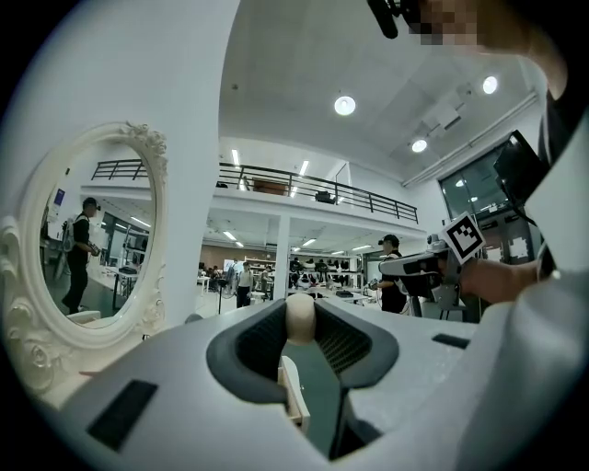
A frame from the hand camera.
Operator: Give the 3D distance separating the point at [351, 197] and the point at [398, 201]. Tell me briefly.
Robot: roughly 2.5 m
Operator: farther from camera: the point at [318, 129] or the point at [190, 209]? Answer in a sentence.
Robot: The point at [318, 129] sits farther back.
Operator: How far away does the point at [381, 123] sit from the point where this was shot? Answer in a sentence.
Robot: It's about 3.6 m away.
